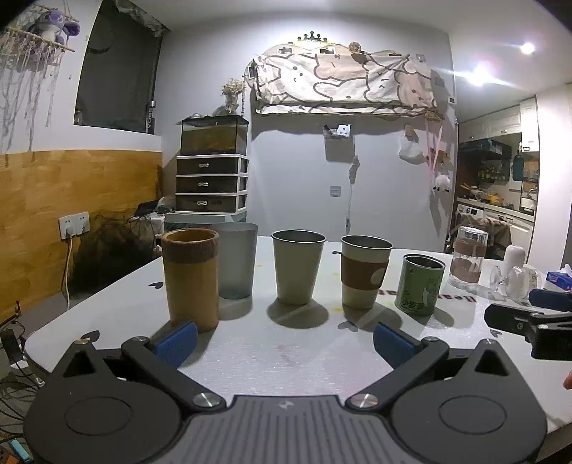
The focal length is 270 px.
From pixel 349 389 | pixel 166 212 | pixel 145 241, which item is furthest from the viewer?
pixel 166 212

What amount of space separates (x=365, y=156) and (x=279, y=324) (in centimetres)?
107.9

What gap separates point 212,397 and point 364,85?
134.6 centimetres

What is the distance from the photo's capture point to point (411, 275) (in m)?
0.353

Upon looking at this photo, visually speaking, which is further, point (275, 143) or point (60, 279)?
point (275, 143)

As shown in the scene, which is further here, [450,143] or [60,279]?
[450,143]

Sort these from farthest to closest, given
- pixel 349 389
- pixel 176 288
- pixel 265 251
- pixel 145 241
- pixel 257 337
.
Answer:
1. pixel 145 241
2. pixel 265 251
3. pixel 257 337
4. pixel 176 288
5. pixel 349 389

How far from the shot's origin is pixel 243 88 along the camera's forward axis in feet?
3.554

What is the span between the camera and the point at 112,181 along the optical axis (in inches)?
37.20

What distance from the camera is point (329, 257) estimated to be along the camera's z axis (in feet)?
1.994

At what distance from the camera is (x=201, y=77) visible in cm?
113.1

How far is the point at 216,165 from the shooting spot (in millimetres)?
1074

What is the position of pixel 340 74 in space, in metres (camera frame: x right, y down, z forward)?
(0.263, -0.892, 1.020)

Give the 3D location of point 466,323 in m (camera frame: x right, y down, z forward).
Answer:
(0.275, 0.093, 0.331)

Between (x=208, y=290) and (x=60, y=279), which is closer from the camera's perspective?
(x=208, y=290)

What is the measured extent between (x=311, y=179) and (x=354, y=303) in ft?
3.182

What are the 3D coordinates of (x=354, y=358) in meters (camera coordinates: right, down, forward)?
(0.075, 0.103, 0.269)

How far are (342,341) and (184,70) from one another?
1550 mm

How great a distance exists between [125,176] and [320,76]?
1.019m

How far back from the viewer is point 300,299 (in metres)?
0.382

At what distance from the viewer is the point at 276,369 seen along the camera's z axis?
9.79 inches

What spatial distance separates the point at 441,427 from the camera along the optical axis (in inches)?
1.79

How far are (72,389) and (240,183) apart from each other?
1.157m
